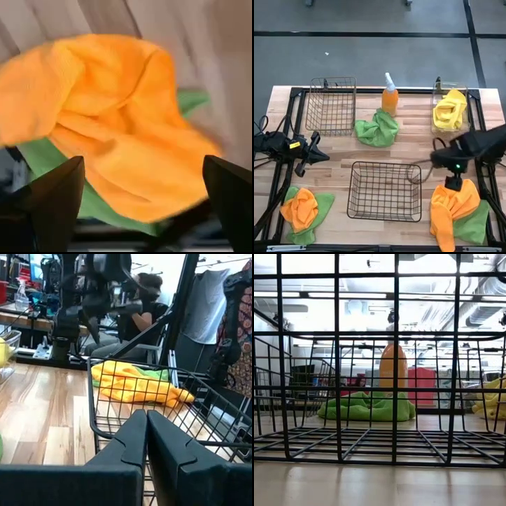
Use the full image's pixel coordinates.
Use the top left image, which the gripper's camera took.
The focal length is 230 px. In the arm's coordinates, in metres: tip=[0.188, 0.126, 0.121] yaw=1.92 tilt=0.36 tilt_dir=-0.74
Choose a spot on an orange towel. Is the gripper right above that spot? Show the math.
Orange towel: at (106, 119)
Going straight down, the gripper lands at: (179, 81)
Offset right in the picture ≈ -0.059 m
Offset up in the picture ≈ -0.031 m
Picture right, in the arm's axes = (cos(yaw), sin(yaw)) = (cos(1.92), sin(1.92)) = (-0.342, 0.940)
Picture up, in the arm's axes = (-sin(yaw), cos(yaw)) = (-0.940, -0.342)
Move = offset right * picture right + offset up * picture up = -0.059 * (-0.342, 0.940) + (-0.031) * (-0.940, -0.342) = (0.049, -0.045) m
Target = tip + move = (0.188, 0.126) + (0.049, -0.045) = (0.237, 0.081) m
Length of the move = sqrt(0.049^2 + (-0.045)^2) = 0.067 m
Lined up (within 0.02 m)? 0.067 >= 0.02, so no
